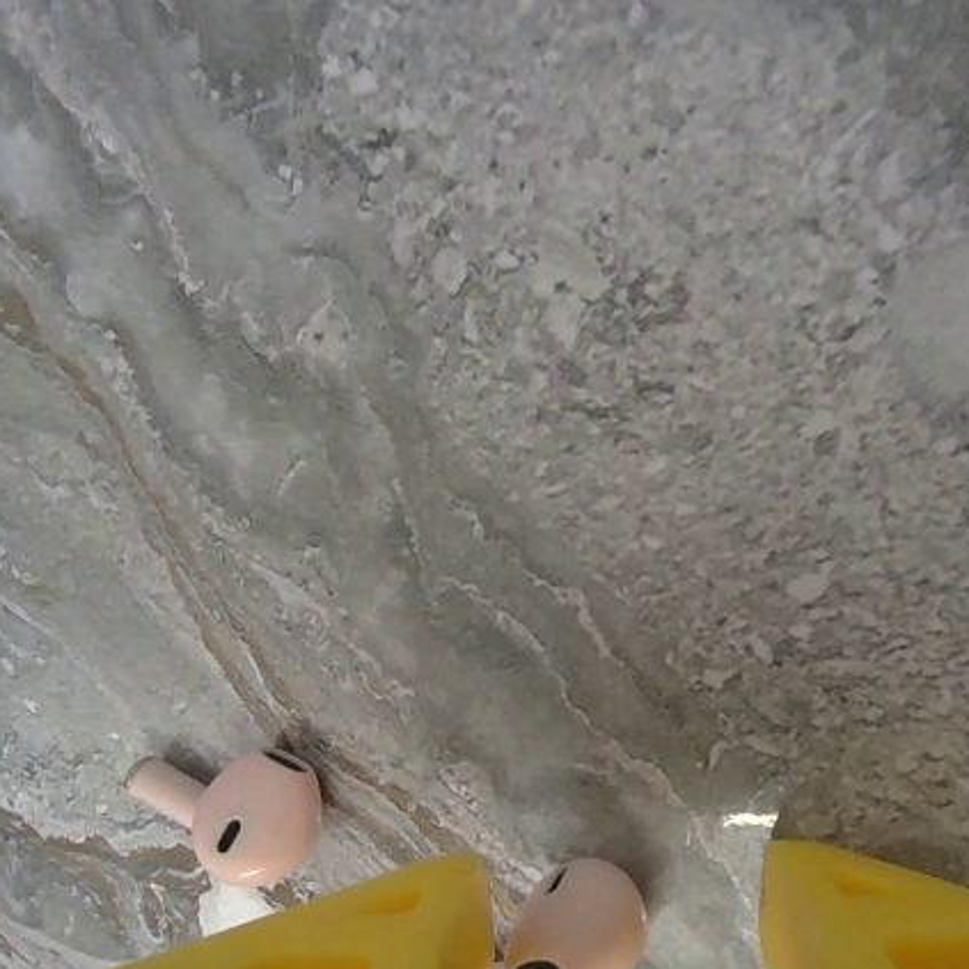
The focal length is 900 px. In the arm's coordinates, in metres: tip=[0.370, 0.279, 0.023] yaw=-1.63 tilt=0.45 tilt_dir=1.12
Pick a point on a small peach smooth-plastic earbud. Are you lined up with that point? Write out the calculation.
Small peach smooth-plastic earbud: pixel (255, 818)
Spot straight below the gripper: (628, 887)
Offset right in the picture: about -0.048 m
Offset up in the picture: about -0.001 m
Picture right, in the arm's axes = (cos(yaw), sin(yaw)) = (cos(-1.63), sin(-1.63)) = (-0.059, -0.998)
Picture up, in the arm's axes = (-sin(yaw), cos(yaw)) = (0.998, -0.059)
Move = offset right * picture right + offset up * picture up = -0.048 * (-0.059, -0.998) + (-0.001) * (0.998, -0.059) = (0.002, 0.048) m
New position = tip + move = (0.370, 0.279) + (0.002, 0.048) = (0.372, 0.327) m
Distance to move = sqrt(0.002^2 + 0.048^2) = 0.048 m
Lined up (within 0.02 m)? 0.048 >= 0.02, so no
